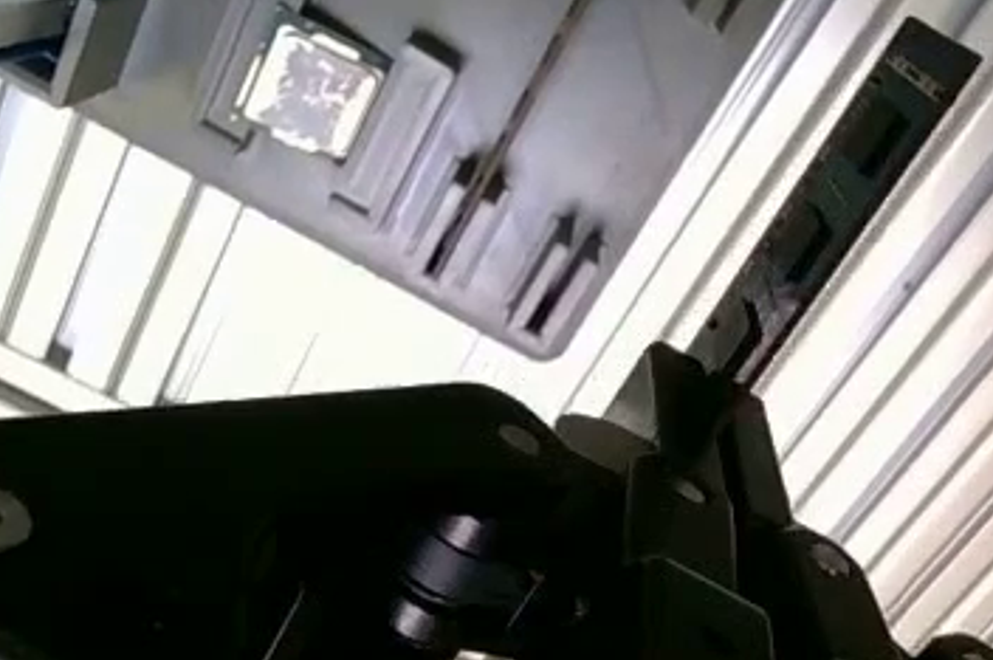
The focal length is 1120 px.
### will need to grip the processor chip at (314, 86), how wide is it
3.4 cm

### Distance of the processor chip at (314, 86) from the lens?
32.8 cm

